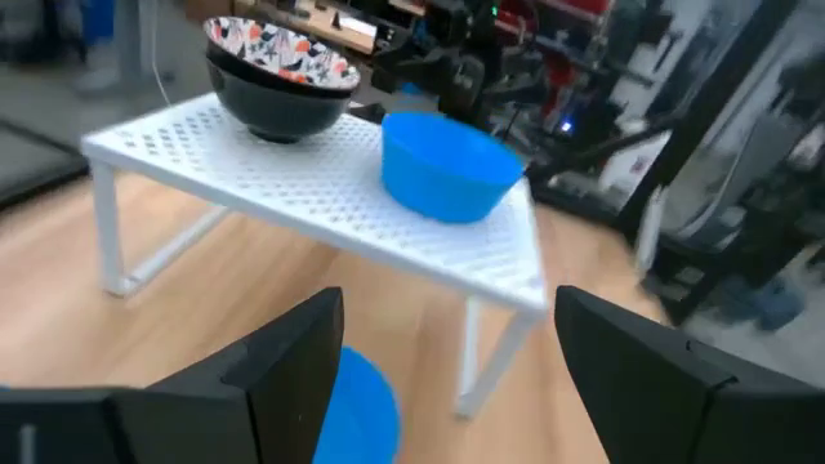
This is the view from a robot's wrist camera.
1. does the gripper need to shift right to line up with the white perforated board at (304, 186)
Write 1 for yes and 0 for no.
0
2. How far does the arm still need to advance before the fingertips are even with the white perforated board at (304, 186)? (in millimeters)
195 mm along the approach axis.
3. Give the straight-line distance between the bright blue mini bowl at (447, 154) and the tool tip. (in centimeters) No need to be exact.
Looks like 29 cm.
